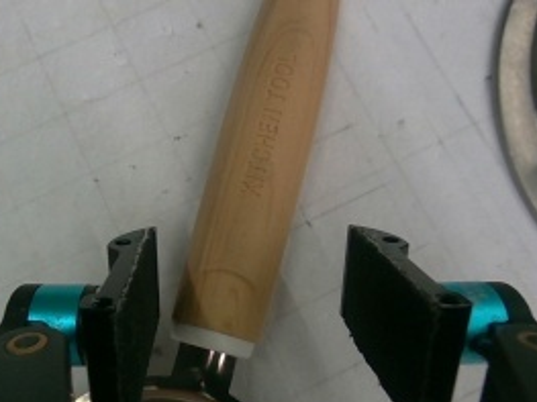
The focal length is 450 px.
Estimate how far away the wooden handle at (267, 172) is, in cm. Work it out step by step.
True size: about 2.2 cm
Endpoints: (215, 159), (302, 182)
Size in the image = sqrt((302 - 215)^2 + (182 - 159)^2) = 90 px
Distance from the camera = focal length * true size / size in the image = 450 * 2.2 / 90 = 11.0 cm
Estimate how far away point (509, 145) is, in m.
0.120
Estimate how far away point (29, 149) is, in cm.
12.5
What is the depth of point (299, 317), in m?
0.115
